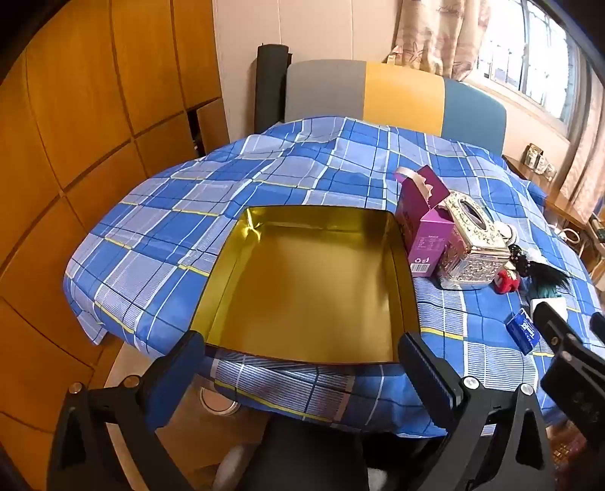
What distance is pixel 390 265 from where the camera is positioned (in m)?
0.37

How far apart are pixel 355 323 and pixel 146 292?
36.4 cm

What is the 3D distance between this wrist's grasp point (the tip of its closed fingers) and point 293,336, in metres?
0.18

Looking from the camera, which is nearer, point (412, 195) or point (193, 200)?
point (412, 195)

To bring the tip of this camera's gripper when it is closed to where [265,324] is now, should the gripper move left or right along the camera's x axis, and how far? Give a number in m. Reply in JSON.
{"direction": "left", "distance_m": 0.049}

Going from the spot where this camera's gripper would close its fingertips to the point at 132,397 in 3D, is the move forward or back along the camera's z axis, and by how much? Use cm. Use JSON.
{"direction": "back", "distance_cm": 7.6}

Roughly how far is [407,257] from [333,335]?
0.15 m

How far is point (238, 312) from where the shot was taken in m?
0.33

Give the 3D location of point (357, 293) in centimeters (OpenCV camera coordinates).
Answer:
(8.6, 4.5, 34.3)

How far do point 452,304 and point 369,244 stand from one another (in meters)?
0.18

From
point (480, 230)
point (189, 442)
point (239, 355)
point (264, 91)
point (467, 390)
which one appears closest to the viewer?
point (467, 390)

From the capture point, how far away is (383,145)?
0.68 metres

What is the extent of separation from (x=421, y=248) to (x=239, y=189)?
445 mm

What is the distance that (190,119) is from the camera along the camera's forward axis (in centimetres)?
97.3

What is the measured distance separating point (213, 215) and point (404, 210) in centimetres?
40.3

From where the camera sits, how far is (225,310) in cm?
33.3

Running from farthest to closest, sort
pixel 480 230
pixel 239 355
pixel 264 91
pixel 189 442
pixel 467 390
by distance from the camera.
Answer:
pixel 264 91
pixel 189 442
pixel 480 230
pixel 239 355
pixel 467 390

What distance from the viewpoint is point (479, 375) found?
9.04 inches

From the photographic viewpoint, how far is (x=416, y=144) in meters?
0.75

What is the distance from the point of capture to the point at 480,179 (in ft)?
1.90

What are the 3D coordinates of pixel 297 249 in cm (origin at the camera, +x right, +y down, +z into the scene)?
(-0.5, -2.5, 41.1)

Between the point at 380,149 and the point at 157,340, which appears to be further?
the point at 380,149

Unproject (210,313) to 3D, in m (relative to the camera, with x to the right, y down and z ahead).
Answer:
(-0.128, 0.070, 0.305)

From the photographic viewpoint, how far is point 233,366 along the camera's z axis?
27.4cm

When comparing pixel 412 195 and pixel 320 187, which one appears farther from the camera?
pixel 320 187

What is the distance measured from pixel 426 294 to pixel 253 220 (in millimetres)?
343

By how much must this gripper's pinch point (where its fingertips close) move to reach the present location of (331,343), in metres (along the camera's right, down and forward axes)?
(0.041, 0.070, 0.161)
